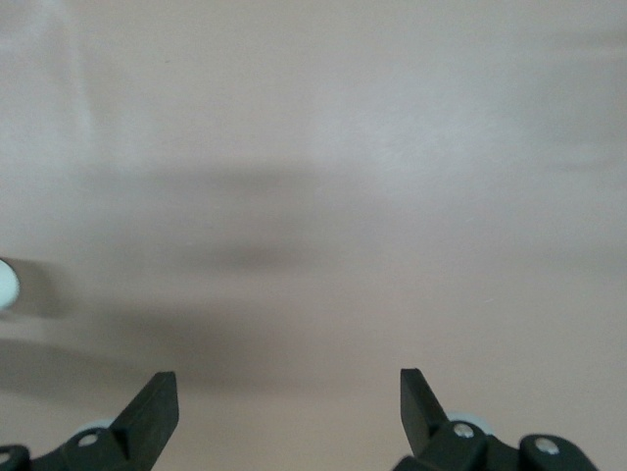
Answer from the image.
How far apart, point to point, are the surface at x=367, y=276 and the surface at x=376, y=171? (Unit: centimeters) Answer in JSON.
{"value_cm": 13.6}
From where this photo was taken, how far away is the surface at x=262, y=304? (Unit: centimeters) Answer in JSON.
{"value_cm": 51.7}
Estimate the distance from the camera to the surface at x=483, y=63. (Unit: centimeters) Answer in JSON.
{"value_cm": 43.6}
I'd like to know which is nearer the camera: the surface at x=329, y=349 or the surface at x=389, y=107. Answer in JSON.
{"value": "surface at x=389, y=107"}
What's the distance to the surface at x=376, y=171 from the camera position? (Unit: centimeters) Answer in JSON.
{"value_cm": 47.0}
